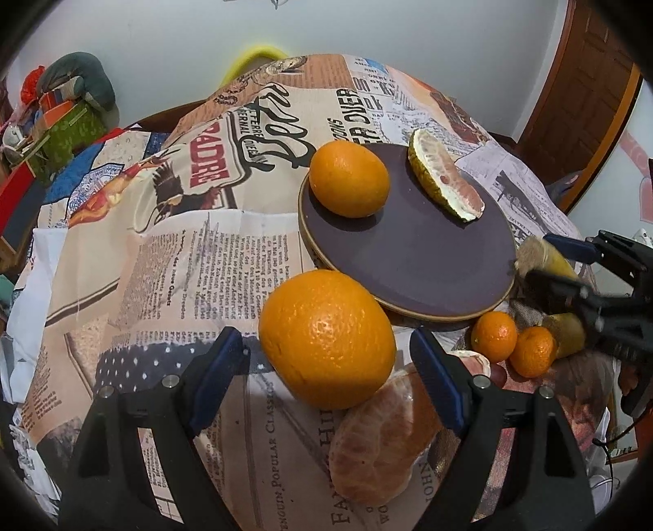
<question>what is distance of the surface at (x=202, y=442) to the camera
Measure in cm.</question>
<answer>9.5 cm</answer>
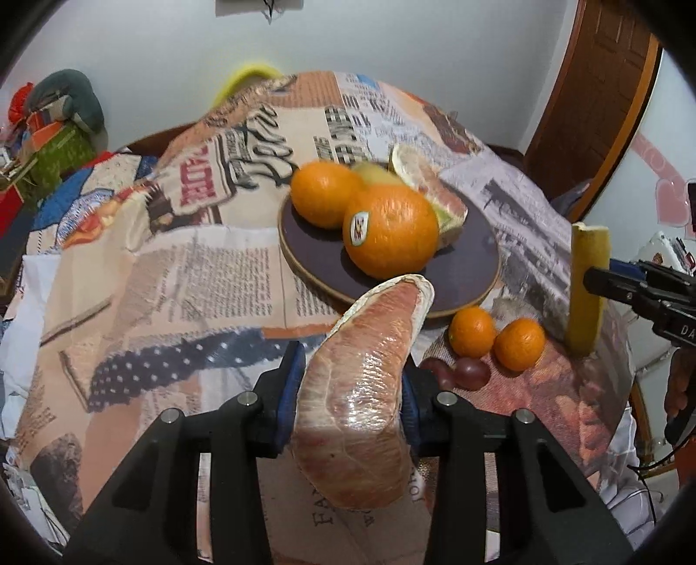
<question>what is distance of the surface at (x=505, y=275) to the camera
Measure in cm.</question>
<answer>20.9 cm</answer>
